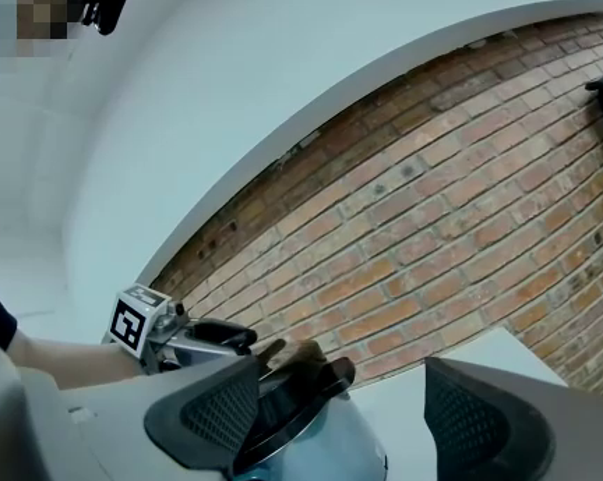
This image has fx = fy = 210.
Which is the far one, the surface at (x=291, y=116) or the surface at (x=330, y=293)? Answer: The surface at (x=330, y=293)
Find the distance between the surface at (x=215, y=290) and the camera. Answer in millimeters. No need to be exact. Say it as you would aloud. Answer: Seven hundred forty-eight millimetres
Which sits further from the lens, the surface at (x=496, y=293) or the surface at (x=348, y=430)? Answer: The surface at (x=496, y=293)
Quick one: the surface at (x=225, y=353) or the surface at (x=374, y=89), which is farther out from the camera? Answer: The surface at (x=374, y=89)
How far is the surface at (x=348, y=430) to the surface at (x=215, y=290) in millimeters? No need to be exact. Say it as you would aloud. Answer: Six hundred sixty-seven millimetres
